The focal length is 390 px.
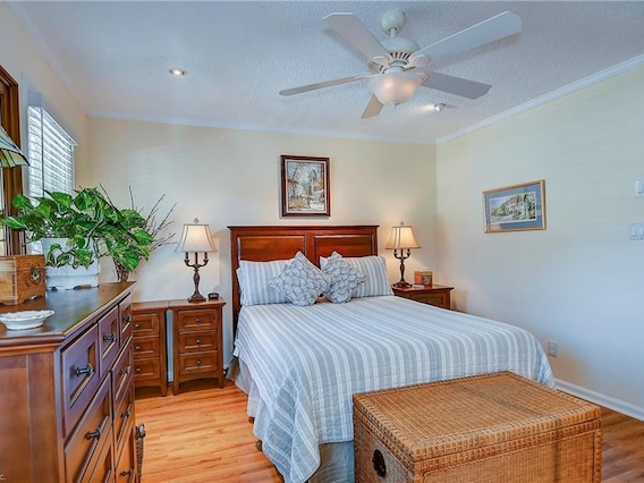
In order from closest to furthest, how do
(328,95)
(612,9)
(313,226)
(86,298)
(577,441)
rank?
1. (86,298)
2. (577,441)
3. (612,9)
4. (328,95)
5. (313,226)

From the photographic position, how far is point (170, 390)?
3.45 meters

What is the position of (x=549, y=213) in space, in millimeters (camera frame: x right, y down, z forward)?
(1967, -240, 3348)

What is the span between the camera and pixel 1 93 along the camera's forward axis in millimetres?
1853

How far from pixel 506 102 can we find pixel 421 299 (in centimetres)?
207

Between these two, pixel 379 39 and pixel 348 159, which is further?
pixel 348 159

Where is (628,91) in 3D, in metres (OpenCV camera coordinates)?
(2.19, -1.07, 2.75)

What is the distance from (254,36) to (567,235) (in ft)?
9.28

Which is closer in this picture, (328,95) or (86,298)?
(86,298)

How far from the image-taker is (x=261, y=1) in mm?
1964

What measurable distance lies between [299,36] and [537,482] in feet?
8.30

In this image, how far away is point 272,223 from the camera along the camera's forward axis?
4.11m

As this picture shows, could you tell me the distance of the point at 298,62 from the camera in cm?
260

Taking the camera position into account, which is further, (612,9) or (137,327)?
(137,327)

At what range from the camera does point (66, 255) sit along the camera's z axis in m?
1.65

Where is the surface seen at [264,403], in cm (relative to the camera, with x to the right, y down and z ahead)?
(-32, 91, 221)

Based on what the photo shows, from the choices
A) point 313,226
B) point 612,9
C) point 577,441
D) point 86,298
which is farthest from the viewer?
point 313,226

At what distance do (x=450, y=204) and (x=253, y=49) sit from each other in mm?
3007

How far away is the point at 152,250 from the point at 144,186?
60 centimetres

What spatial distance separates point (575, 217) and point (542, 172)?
0.50 metres

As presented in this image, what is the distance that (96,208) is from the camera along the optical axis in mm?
1668

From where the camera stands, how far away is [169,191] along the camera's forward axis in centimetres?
378

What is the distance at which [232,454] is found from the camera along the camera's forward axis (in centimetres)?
240
